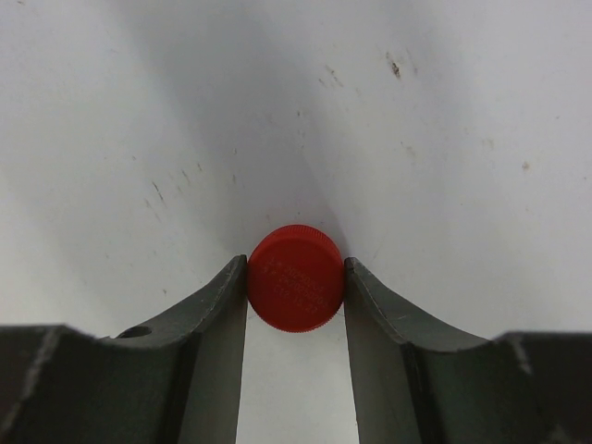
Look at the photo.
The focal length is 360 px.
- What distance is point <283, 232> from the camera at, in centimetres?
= 13.9
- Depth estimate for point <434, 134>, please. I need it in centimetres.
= 13.6
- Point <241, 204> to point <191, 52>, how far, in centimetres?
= 6.2
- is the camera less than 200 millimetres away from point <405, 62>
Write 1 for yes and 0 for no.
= 1
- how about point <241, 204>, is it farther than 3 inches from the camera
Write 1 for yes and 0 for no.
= 1
